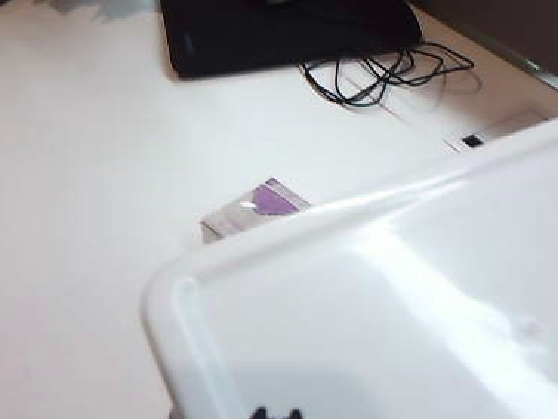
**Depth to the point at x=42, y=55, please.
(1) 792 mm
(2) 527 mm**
(1) 792 mm

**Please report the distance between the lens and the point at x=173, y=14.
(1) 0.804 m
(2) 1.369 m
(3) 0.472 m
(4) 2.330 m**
(1) 0.804 m

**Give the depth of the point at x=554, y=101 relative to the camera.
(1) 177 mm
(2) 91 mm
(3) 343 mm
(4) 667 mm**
(4) 667 mm

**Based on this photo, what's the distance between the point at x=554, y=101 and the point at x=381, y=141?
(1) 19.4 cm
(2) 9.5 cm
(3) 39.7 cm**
(1) 19.4 cm

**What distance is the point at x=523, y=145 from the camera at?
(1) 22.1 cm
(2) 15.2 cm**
(1) 22.1 cm

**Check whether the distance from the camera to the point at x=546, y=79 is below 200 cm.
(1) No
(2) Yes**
(2) Yes

